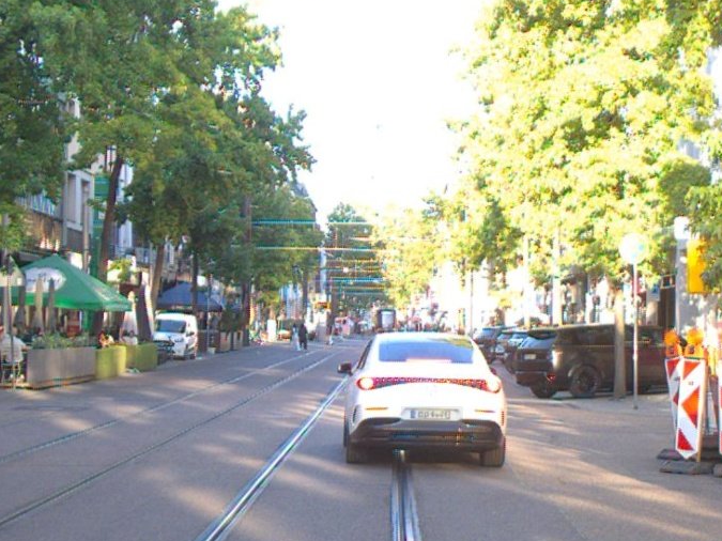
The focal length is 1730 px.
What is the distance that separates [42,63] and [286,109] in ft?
94.2

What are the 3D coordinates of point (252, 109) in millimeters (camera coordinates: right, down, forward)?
(-4282, -6135, 69432)

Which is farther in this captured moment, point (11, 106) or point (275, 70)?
point (275, 70)

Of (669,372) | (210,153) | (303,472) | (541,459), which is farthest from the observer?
(210,153)

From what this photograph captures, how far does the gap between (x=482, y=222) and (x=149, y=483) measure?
55175mm

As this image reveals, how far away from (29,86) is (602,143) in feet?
44.8

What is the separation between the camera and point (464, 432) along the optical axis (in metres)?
18.7

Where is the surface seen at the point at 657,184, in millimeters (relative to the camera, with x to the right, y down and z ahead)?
(7010, -1949, 40674)

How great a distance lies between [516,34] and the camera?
40.5 m

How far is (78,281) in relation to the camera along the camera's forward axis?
5082cm

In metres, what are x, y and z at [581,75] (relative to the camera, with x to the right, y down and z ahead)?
(5.07, -4.29, 39.75)

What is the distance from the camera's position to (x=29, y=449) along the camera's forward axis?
21740mm

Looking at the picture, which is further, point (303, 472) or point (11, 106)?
point (11, 106)

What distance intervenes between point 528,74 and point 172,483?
24.9m

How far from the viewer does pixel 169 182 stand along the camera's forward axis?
223ft

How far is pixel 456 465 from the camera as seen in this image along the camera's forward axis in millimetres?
19392

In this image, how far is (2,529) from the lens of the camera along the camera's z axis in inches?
517

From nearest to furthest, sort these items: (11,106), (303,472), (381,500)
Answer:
(381,500) < (303,472) < (11,106)

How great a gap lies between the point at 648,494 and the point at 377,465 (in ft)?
12.0

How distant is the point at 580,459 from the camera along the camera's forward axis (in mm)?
21045

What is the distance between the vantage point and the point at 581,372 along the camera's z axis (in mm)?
41721

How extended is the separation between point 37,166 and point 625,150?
44.8 ft

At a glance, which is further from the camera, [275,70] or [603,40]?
[275,70]
